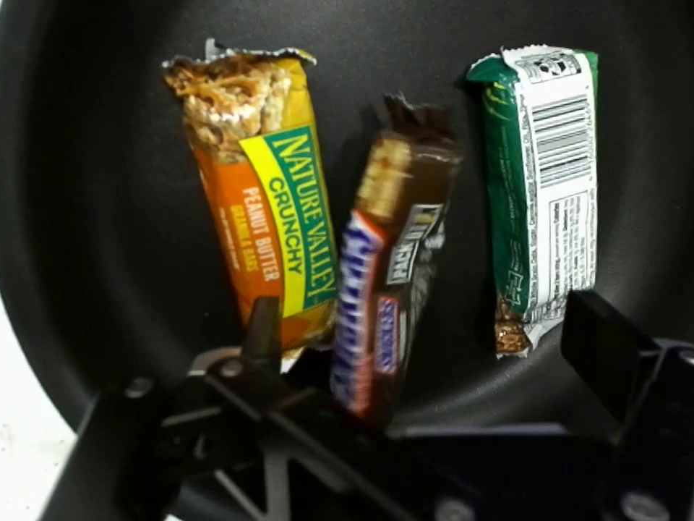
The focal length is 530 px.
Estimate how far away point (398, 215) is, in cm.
17.1
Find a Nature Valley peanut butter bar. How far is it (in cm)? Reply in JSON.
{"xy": [240, 89], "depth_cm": 17.2}
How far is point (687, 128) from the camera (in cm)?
22.7
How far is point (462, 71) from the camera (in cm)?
21.1
